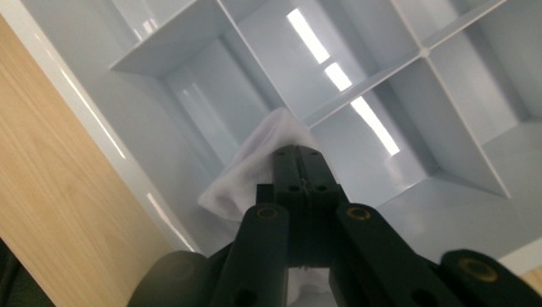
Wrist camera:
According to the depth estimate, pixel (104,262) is 0.202 metres from the camera.
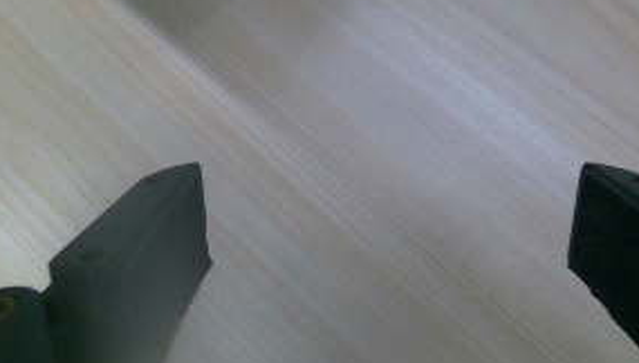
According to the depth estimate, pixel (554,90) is 0.163 metres from the camera.
